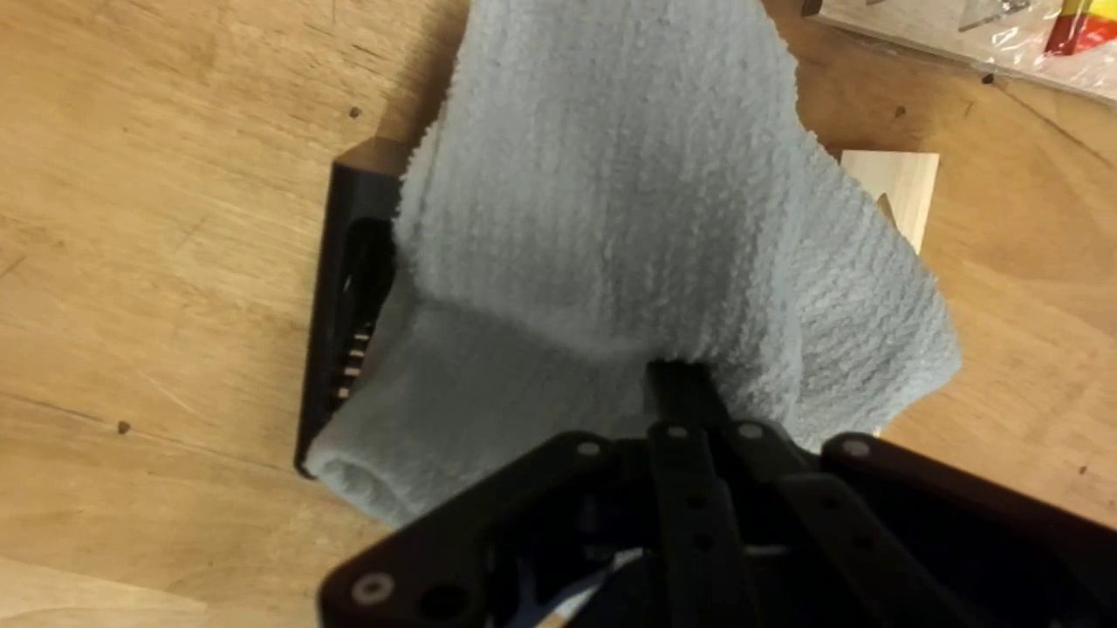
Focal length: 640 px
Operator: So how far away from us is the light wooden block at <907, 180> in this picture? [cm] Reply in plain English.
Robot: 30.0cm from the camera.
